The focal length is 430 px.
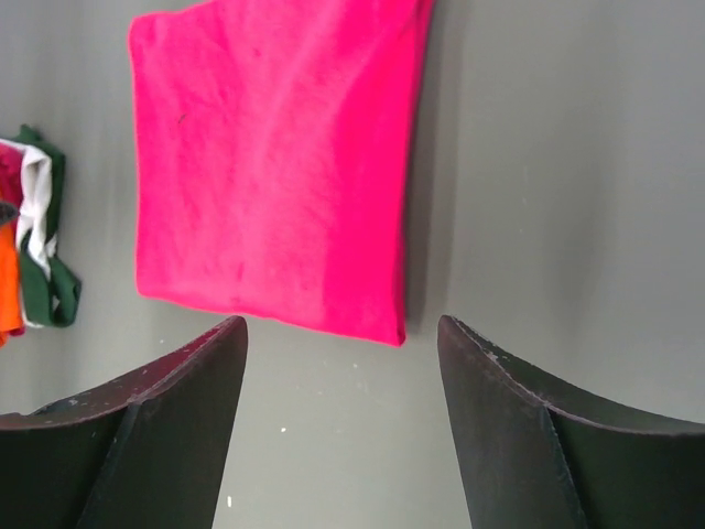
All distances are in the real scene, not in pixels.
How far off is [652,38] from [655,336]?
0.12 metres

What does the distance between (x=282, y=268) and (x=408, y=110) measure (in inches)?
4.29

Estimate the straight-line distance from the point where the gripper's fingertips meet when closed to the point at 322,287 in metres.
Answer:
0.09

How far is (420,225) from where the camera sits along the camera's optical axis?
0.778 ft

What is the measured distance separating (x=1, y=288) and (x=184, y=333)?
252 mm

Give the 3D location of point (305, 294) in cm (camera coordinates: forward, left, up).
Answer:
(24.1, 2.6, -1.5)

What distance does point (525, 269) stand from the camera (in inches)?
8.18

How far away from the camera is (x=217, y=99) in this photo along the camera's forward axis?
28.3cm

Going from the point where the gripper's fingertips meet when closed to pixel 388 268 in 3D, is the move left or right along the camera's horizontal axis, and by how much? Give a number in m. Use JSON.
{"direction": "right", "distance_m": 0.022}

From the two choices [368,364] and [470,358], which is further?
[368,364]

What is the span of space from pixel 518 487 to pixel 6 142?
2.046ft

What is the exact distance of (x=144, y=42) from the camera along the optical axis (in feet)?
1.02

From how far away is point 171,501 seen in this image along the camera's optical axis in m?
0.09

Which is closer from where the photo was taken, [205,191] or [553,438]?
[553,438]

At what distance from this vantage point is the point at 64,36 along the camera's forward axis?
457 mm

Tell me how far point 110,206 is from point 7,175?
131 millimetres

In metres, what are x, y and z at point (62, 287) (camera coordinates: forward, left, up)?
(0.458, 0.311, -0.020)

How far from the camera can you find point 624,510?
56mm

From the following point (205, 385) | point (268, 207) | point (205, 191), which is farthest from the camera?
point (205, 191)

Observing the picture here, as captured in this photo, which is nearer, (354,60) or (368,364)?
(354,60)

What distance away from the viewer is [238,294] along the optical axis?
0.27 meters

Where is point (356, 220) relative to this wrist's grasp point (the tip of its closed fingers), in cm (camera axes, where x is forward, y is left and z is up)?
(7.8, -0.6, 4.5)

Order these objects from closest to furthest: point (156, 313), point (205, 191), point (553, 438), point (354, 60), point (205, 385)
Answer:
point (553, 438) < point (205, 385) < point (354, 60) < point (205, 191) < point (156, 313)

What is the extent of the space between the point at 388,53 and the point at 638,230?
0.14 metres

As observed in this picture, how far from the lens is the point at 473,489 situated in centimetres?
11.0

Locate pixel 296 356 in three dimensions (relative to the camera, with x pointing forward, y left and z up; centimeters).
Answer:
(28.9, 3.7, -5.9)

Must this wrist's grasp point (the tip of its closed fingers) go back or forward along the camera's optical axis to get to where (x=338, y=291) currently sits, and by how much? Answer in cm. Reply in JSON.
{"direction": "forward", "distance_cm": 8.4}
